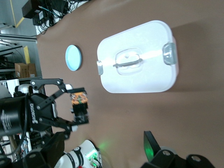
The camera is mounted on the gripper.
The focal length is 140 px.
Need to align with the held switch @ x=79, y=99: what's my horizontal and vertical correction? left: 58 mm; up: 15 mm
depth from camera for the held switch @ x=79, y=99 283 mm
